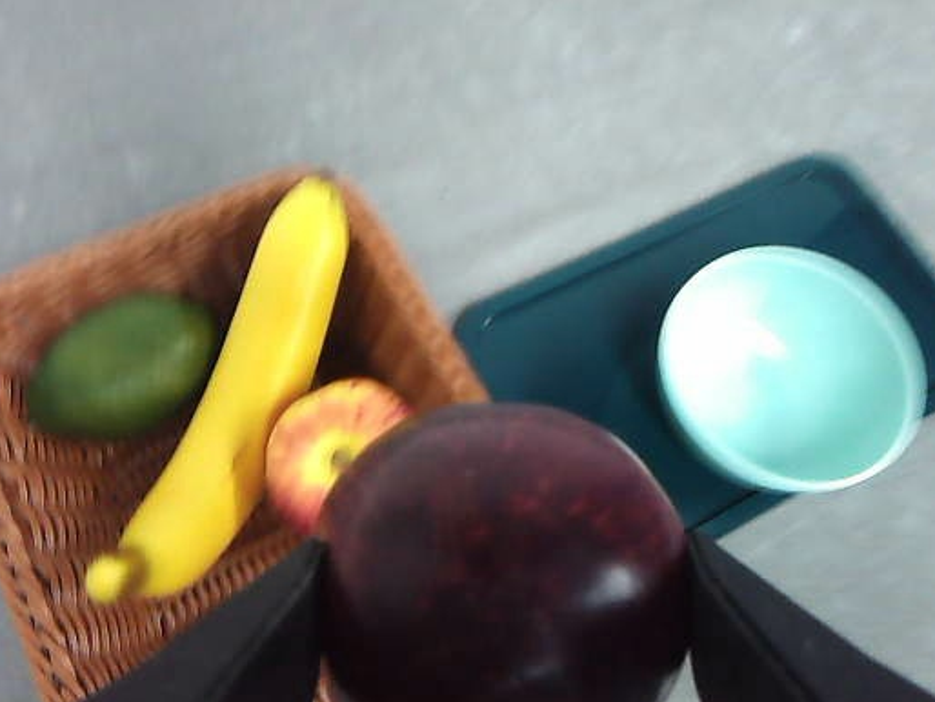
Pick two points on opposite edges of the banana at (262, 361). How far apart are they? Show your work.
True size ≈ 18.4 cm
Endpoints: (142, 595), (343, 206)
Size in the image = √((343 - 142)² + (595 - 206)²) = 438 px
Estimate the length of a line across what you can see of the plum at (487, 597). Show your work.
True size ≈ 5.0 cm
Endpoints: (322, 597), (688, 597)
Size in the image = 688 - 322 = 366 px
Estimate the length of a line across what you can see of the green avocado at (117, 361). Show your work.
True size ≈ 5.5 cm
Endpoints: (87, 316), (158, 423)
Size in the image = √((158 - 87)² + (423 - 316)²) = 128 px
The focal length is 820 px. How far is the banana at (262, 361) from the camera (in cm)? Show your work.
Depth = focal length · true size / size in the image = 820 · 18.4 / 438 = 34.4 cm
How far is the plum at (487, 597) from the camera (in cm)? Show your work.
Depth = focal length · true size / size in the image = 820 · 5.0 / 366 = 11.2 cm
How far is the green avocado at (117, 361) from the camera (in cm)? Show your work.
Depth = focal length · true size / size in the image = 820 · 5.5 / 128 = 35.2 cm
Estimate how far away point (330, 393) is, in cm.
33.8
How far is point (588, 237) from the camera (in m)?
0.472
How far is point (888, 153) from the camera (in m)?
0.517
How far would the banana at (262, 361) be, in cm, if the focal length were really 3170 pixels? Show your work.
Depth = focal length · true size / size in the image = 3170 · 18.4 / 438 = 133.2 cm
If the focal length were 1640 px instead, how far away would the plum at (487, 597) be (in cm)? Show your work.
Depth = focal length · true size / size in the image = 1640 · 5.0 / 366 = 22.4 cm
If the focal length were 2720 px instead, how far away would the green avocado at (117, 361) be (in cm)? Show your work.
Depth = focal length · true size / size in the image = 2720 · 5.5 / 128 = 116.9 cm
